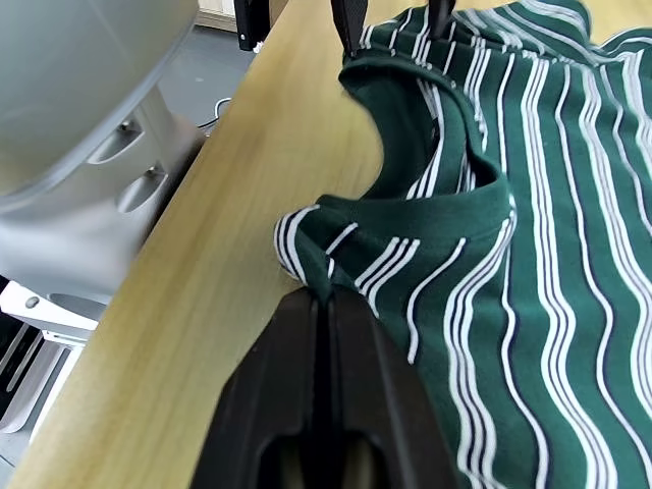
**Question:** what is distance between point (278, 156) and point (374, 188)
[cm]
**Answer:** 5.9

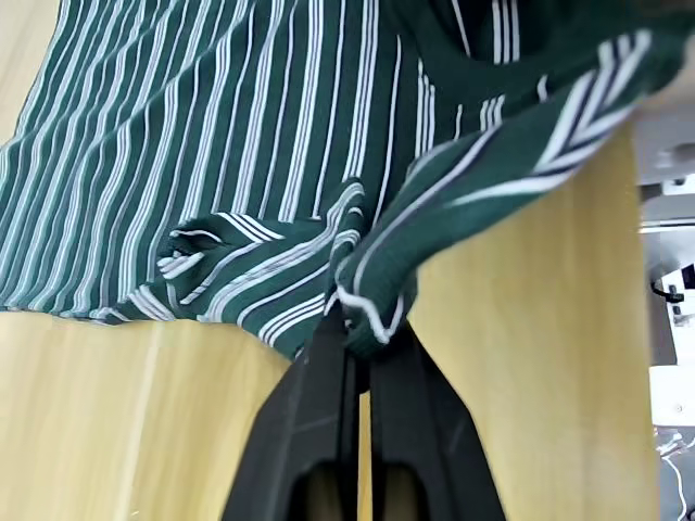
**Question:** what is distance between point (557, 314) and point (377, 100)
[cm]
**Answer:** 14.6

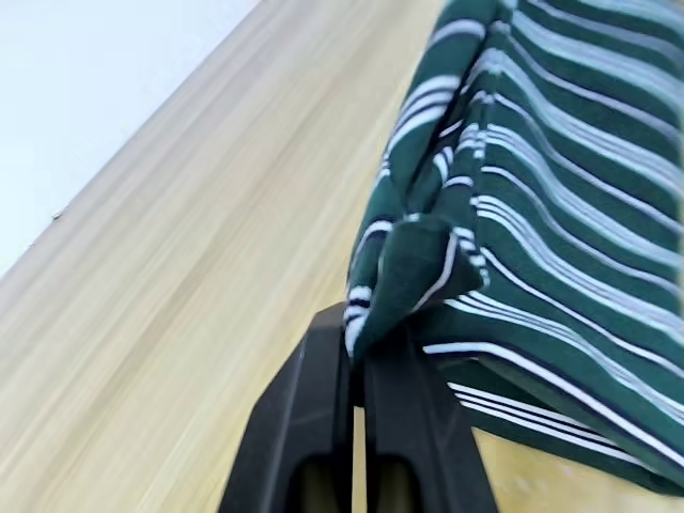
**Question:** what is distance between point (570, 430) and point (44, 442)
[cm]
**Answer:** 41.9

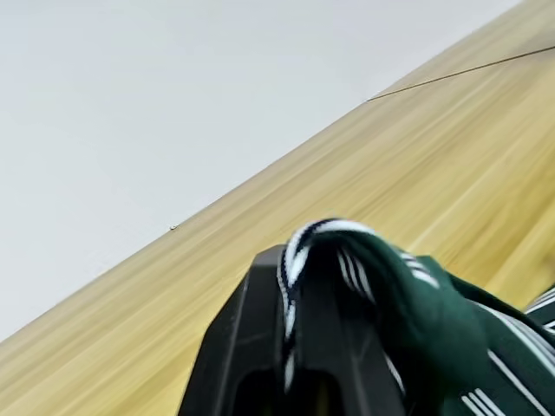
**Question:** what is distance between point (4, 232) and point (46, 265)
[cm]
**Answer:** 11.0

